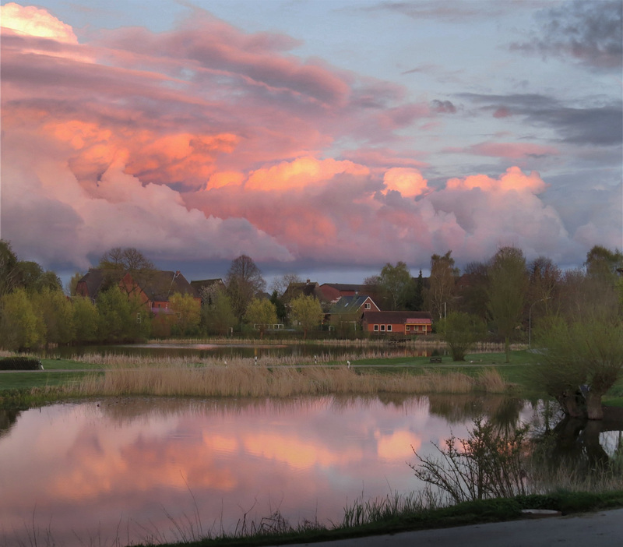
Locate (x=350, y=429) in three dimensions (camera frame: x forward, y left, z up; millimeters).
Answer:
(21156, -1203, -4776)

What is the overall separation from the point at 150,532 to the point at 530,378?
1535cm

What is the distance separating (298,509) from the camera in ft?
40.9

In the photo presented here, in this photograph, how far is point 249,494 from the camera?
13.6 m

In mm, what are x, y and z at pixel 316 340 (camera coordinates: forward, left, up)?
(76875, -563, -7488)

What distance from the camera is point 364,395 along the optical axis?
29.1m

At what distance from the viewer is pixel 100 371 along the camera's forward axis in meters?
32.1

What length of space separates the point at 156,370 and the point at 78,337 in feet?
138

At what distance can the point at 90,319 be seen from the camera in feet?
224

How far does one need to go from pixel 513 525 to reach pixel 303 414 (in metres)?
15.7

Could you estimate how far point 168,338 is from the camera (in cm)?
7881

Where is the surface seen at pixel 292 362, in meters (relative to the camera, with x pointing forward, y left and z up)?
(37.72, 1.04, -4.86)

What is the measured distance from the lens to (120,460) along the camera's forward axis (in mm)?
16719

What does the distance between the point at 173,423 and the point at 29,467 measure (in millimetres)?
6211

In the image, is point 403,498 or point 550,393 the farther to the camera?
point 550,393

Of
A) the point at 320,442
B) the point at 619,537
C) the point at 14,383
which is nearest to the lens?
the point at 619,537

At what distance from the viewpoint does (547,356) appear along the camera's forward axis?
72.5 ft

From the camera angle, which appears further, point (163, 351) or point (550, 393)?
point (163, 351)

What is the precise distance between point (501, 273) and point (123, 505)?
3114 centimetres

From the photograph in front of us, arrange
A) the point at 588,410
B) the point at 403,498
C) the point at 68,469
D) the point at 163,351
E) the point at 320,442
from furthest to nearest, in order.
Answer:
the point at 163,351
the point at 588,410
the point at 320,442
the point at 68,469
the point at 403,498

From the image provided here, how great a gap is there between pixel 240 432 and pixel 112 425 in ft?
13.6

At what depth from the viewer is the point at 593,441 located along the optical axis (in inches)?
763
